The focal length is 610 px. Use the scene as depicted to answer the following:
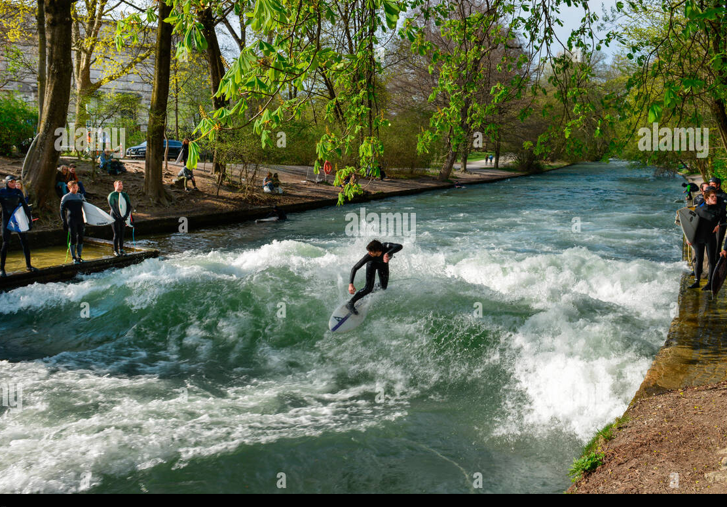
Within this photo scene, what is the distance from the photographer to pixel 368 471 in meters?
6.49

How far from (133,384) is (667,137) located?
72.5 ft

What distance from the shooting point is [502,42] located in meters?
7.08

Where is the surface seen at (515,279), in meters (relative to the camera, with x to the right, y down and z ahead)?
(3.35, 0.57, 13.42)

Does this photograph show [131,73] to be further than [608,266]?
Yes

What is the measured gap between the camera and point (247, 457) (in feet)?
22.1

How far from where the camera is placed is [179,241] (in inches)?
779

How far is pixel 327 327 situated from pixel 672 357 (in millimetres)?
5622

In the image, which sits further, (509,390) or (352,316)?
(352,316)

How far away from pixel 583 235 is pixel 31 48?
46.2 metres

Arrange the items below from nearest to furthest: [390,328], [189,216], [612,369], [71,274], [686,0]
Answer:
[686,0] → [612,369] → [390,328] → [71,274] → [189,216]

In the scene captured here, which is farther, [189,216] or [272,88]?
[189,216]

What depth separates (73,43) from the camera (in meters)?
29.1

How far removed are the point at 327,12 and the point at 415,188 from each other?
31671 mm

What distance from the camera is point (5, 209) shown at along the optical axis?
12.7 m

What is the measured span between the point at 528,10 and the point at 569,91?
1.19 metres

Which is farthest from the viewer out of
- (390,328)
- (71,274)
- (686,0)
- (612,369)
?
(71,274)

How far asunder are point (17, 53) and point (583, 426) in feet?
103

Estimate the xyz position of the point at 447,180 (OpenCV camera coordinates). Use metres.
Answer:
(5.90, -5.11, 42.90)

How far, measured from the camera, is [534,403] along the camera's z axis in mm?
8126

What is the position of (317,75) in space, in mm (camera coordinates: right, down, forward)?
(-527, -2040, 7081)

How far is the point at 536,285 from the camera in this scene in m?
12.9

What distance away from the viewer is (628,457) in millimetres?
5432
